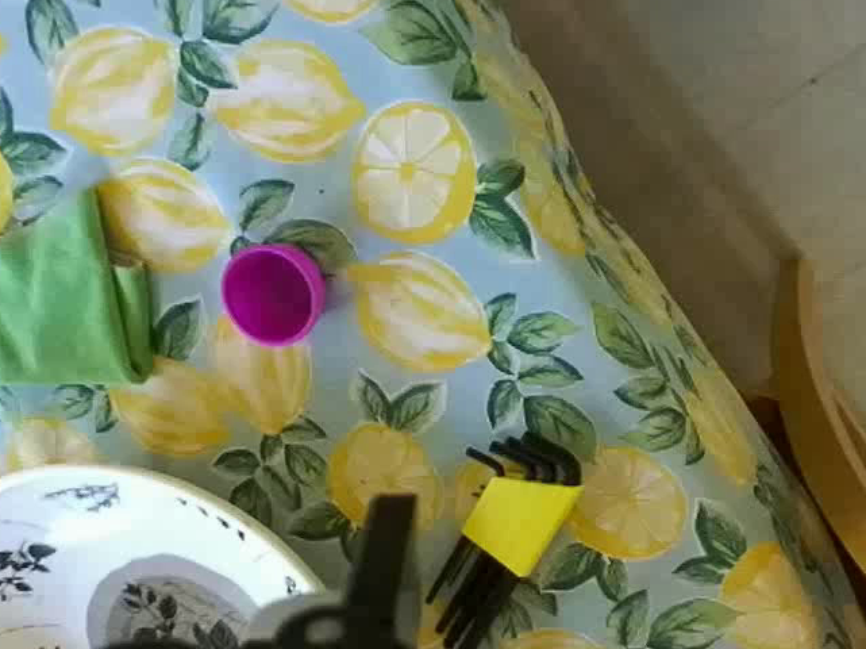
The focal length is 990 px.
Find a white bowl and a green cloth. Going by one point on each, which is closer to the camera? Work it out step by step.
White bowl: at (87, 557), depth ≈ 68.9 cm
Green cloth: at (39, 307), depth ≈ 62.4 cm
Comparison: 62.4 < 68.9
Closer: green cloth
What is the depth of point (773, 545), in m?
0.613
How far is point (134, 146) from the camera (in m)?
0.585
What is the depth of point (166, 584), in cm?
68.7
